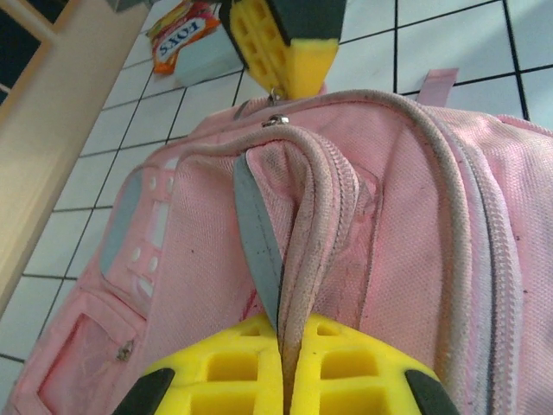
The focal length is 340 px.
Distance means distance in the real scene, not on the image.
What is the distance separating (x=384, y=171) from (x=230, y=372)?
0.247 ft

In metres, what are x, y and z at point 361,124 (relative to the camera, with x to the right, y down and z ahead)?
(0.031, -0.030, 0.123)

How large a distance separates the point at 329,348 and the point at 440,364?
0.028 metres

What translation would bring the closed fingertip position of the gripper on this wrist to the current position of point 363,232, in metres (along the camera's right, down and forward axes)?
(0.025, -0.027, 0.010)

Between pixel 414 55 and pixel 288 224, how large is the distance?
0.329m

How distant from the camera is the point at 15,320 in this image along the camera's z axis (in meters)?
0.439

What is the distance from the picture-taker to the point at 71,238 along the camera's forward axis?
0.467m

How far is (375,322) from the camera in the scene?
0.296 ft

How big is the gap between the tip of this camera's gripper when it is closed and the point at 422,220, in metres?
0.052

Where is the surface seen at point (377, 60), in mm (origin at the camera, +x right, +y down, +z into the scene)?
(110, -161, 366)

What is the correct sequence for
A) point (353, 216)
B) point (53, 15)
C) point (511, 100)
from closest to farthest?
point (353, 216) < point (511, 100) < point (53, 15)

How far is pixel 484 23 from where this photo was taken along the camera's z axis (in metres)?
0.326

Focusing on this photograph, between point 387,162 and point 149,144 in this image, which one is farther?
point 149,144

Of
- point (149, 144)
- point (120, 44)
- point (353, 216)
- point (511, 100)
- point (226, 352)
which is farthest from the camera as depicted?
point (120, 44)

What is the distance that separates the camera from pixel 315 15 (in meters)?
0.177

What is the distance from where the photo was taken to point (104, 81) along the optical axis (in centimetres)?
64.9

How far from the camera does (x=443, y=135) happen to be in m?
0.103

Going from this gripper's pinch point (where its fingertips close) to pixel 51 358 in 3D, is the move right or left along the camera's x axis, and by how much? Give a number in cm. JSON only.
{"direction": "left", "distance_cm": 19.5}

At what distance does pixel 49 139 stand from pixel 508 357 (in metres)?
0.656

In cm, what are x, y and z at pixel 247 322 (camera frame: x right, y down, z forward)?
(-0.7, 2.8, 8.5)

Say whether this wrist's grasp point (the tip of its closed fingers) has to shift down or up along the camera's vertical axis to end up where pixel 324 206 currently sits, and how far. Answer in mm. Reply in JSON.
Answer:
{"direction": "up", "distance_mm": 35}

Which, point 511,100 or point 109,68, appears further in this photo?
point 109,68

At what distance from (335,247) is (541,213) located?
0.200ft

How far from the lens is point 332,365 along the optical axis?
71mm

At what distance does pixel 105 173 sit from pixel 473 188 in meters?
0.513

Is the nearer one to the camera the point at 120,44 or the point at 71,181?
the point at 71,181

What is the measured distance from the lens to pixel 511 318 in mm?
81
